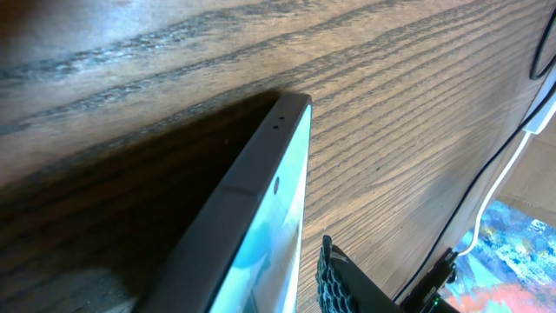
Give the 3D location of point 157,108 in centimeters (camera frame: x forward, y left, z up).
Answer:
(6.0, 2.6, 1.0)

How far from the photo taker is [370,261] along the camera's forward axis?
8.93 inches

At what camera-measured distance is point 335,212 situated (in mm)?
142

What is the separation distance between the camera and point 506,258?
0.924 metres

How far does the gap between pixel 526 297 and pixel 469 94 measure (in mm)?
1116

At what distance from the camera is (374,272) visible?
0.254 meters

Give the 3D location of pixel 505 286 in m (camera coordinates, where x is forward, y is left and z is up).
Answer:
(0.956, -0.774, -0.443)

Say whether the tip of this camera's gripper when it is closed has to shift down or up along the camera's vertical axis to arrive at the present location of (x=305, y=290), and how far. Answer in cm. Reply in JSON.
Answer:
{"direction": "down", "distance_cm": 4.4}

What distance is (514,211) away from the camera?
0.857 meters

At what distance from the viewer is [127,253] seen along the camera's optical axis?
7.1cm

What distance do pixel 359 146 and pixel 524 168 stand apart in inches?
36.99

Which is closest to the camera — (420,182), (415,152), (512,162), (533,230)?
(415,152)

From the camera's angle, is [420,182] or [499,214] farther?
[499,214]

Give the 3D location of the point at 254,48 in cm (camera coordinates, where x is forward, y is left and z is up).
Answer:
(6.9, 0.6, 2.7)

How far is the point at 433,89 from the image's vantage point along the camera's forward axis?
15.2 centimetres

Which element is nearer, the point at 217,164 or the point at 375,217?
the point at 217,164

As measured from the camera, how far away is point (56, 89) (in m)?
0.048

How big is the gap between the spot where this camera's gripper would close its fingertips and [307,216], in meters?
0.033

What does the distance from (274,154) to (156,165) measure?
0.091ft

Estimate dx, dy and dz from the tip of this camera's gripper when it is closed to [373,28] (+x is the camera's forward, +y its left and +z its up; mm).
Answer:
(0, -33, 77)

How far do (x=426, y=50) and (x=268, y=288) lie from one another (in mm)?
122

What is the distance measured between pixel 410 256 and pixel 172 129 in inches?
13.81

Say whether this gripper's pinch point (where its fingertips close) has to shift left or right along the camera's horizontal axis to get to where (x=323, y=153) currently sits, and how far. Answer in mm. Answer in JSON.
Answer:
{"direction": "right", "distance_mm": 18}

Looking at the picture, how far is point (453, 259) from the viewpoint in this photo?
592 mm

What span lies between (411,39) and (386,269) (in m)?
0.235

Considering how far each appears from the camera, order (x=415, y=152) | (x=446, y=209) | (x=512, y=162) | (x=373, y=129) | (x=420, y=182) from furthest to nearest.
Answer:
(x=512, y=162), (x=446, y=209), (x=420, y=182), (x=415, y=152), (x=373, y=129)
